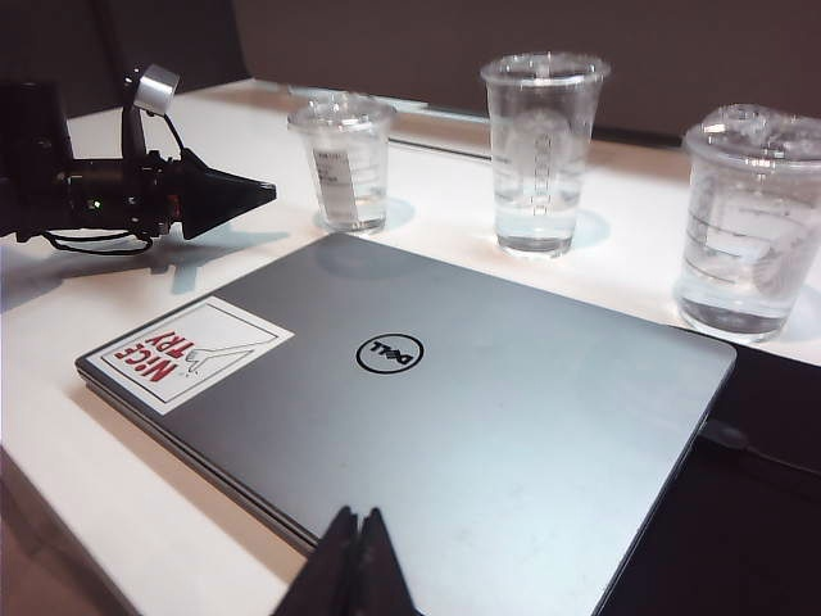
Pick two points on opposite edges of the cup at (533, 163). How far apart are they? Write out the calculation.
True size ≈ 15.2 cm
Edges: (523, 251), (547, 53)
Apparent size = √((547 - 523)² + (251 - 53)²) = 199 px
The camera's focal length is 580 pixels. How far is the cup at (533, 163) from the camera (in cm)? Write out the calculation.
Depth = focal length × true size / apparent size = 580 × 15.2 / 199 = 44.3 cm
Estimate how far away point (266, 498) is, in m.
0.26
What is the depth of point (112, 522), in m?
0.28
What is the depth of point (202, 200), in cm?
48.6
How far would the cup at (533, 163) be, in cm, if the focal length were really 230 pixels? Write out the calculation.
Depth = focal length × true size / apparent size = 230 × 15.2 / 199 = 17.6 cm
